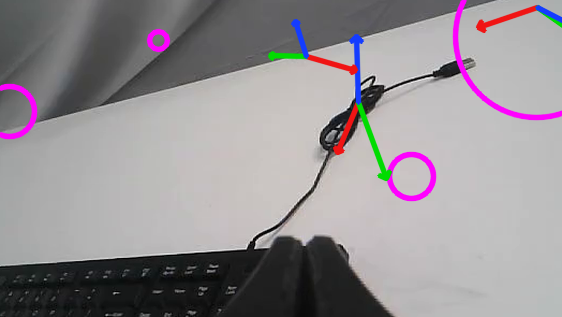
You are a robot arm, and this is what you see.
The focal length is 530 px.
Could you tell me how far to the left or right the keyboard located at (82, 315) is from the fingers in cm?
Left: 15.7 cm
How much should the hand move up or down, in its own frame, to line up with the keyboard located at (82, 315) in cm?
Down: 17.6 cm
